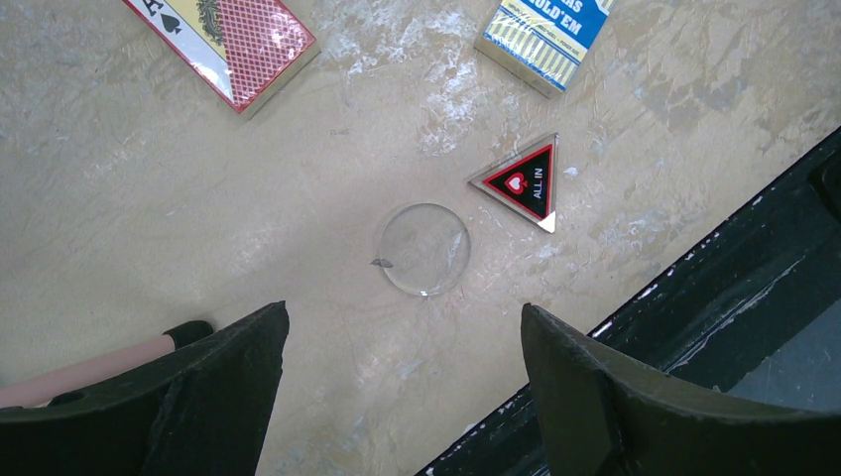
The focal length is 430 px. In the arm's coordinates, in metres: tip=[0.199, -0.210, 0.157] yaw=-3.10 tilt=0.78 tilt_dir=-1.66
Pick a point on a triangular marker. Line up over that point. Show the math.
Triangular marker: pixel (518, 180)
Going straight down, the gripper lands at: (387, 261)
Error right in the image ≈ 0.090 m
Error up in the image ≈ 0.056 m
Image right, in the arm's axes = (cos(yaw), sin(yaw)) = (cos(-3.10), sin(-3.10)) = (-0.999, -0.042)
Image up, in the arm's axes = (-sin(yaw), cos(yaw)) = (0.042, -0.999)
Move = error right · image right + error up · image up = 0.090 · (-0.999, -0.042) + 0.056 · (0.042, -0.999) = (-0.088, -0.060) m
Goal = tip + move = (0.199, -0.210) + (-0.088, -0.060) = (0.111, -0.270) m
Length of the move = √((-0.088)² + (-0.060)²) = 0.107 m
Lined up before the move (within 0.02 m)? 0.107 ≥ 0.02, so no
